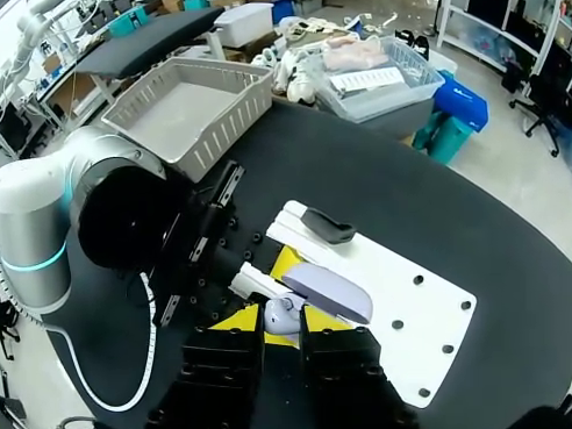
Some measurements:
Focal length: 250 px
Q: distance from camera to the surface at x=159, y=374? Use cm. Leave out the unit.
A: 25.2
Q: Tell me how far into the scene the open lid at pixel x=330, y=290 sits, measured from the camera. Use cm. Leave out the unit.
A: 10.7
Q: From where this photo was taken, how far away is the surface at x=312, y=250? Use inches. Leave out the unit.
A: 11.8
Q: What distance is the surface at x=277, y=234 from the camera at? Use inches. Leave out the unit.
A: 12.4
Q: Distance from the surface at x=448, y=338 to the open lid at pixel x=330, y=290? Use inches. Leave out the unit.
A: 9.6
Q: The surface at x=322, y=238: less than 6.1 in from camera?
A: No
